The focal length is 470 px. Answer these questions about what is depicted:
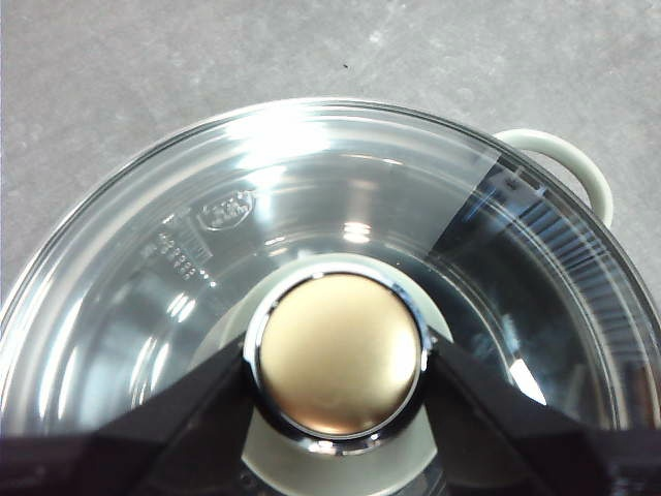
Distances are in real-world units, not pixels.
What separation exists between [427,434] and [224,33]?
396 millimetres

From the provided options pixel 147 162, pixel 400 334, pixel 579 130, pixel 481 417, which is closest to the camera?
pixel 481 417

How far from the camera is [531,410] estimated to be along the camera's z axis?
86mm

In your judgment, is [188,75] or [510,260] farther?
[188,75]

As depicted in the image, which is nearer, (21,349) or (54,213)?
(21,349)

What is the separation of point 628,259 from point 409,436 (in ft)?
0.359

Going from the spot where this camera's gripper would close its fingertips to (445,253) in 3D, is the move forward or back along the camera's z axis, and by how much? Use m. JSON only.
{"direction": "forward", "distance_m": 0.069}

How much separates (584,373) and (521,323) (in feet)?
0.093

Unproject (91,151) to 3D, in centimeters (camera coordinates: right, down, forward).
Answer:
(-19.4, -7.6, 37.0)

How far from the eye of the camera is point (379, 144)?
0.195 meters

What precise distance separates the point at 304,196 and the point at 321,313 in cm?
9.9

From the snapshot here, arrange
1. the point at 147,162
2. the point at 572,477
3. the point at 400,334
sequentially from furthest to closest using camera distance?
the point at 147,162 → the point at 400,334 → the point at 572,477

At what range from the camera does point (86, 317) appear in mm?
168

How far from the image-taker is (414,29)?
0.419 metres

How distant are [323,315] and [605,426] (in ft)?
0.410

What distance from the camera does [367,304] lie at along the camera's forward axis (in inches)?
4.28

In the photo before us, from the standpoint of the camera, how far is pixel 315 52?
0.408 meters

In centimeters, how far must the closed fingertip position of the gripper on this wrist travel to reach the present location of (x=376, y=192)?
8.6

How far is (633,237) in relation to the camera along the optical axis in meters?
0.346

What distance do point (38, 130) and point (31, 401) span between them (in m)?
0.304

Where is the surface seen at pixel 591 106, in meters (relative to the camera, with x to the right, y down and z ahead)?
(0.209, -0.117, 0.389)

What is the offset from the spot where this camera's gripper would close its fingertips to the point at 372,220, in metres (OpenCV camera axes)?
(0.015, -0.039, 0.070)

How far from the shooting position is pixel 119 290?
177 mm

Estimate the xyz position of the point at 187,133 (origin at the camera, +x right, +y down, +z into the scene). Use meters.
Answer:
(-0.058, -0.045, 0.182)

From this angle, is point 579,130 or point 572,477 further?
point 579,130

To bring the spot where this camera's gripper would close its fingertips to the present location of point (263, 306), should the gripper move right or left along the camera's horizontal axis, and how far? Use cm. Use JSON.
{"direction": "left", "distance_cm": 1.7}

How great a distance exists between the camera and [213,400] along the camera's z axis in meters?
0.092
